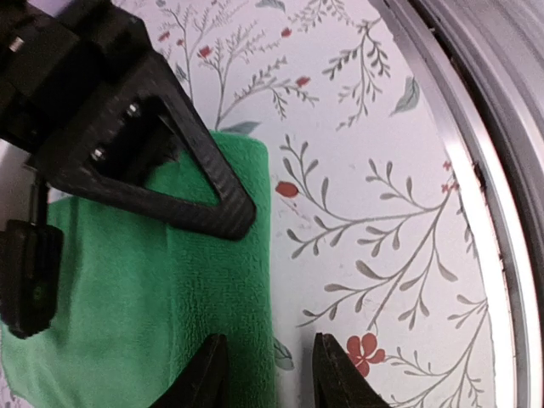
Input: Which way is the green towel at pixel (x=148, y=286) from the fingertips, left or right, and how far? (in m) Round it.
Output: About 0.06 m left, I think.
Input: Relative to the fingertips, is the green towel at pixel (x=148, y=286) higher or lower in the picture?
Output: The green towel at pixel (x=148, y=286) is higher in the picture.
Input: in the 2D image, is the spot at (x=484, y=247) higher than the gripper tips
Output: Yes.
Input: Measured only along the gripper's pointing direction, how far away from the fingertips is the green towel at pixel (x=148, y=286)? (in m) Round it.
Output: 0.03 m along the approach axis.
